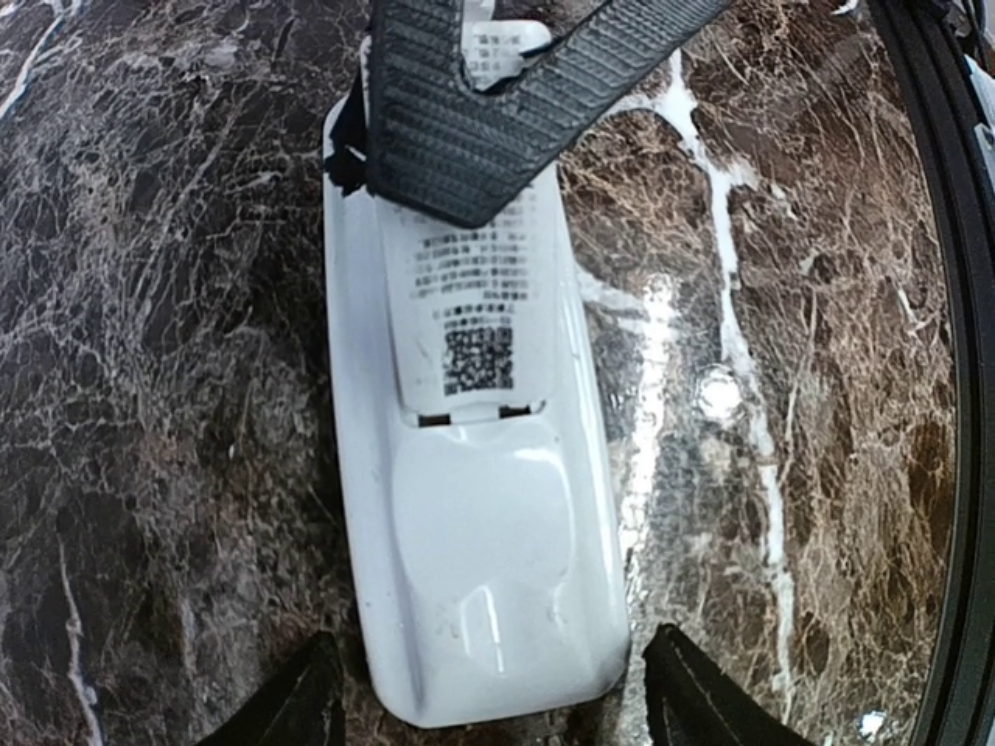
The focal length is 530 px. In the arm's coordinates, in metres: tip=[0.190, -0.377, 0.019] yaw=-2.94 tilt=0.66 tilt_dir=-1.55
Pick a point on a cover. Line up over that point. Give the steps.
Cover: pixel (474, 334)
Spot straight below the gripper: (497, 658)
Error right in the picture ≈ -0.006 m
Error up in the picture ≈ 0.053 m
Picture right, in the arm's axes = (cos(yaw), sin(yaw)) = (cos(-2.94), sin(-2.94)) = (-0.980, -0.200)
Picture up, in the arm's axes = (-sin(yaw), cos(yaw)) = (0.200, -0.980)
Move = error right * picture right + error up * picture up = -0.006 * (-0.980, -0.200) + 0.053 * (0.200, -0.980) = (0.016, -0.051) m
Target = tip + move = (0.190, -0.377) + (0.016, -0.051) = (0.206, -0.428) m
Length of the move = sqrt(0.016^2 + (-0.051)^2) = 0.053 m
Lined up before the move (within 0.02 m)? 0.053 >= 0.02, so no
